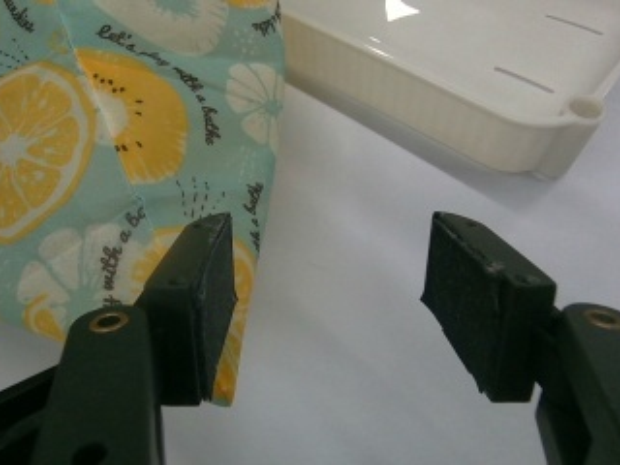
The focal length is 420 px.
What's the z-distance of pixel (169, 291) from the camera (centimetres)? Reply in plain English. Pixel (169, 291) is at a depth of 6.9 centimetres.
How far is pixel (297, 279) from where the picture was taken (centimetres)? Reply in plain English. Along the camera's viewing axis, pixel (297, 279) is 19.1 centimetres out.
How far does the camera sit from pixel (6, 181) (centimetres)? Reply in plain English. The z-distance from the camera to pixel (6, 181) is 12.0 centimetres.
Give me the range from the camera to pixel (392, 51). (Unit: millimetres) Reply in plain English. Pixel (392, 51) sits 267 millimetres from the camera.
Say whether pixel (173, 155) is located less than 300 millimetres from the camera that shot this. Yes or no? yes
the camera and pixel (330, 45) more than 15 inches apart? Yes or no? no
